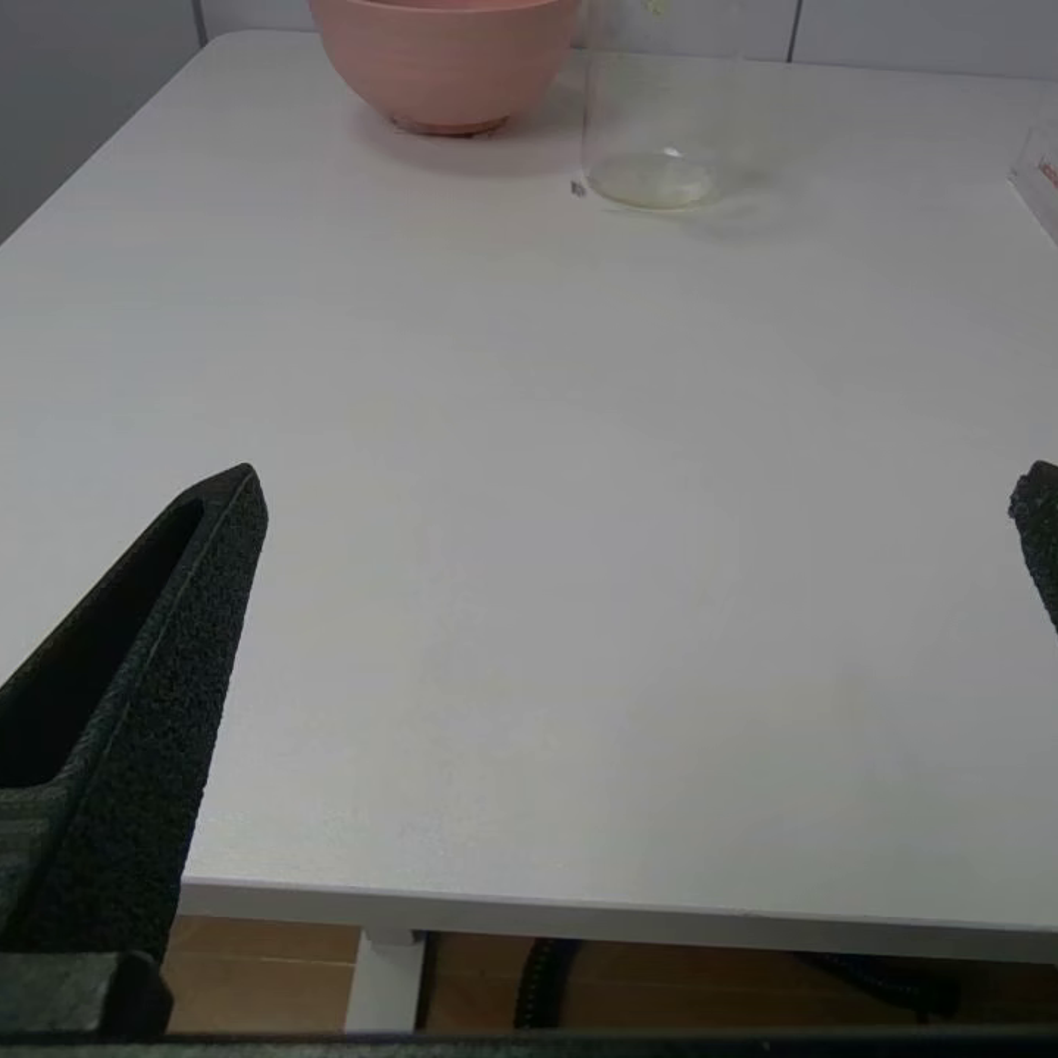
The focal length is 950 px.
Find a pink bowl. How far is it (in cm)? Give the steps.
Pixel: (444, 58)
Edge pixels: (334, 69), (562, 69)
Size in the image = 562 - 334 = 228 px
True size ≈ 11.8 cm
Distance from the camera = focal length * true size / size in the image = 950 * 11.8 / 228 = 49.2 cm
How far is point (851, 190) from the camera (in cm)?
47.9
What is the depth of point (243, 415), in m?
0.34
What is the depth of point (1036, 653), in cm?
27.4
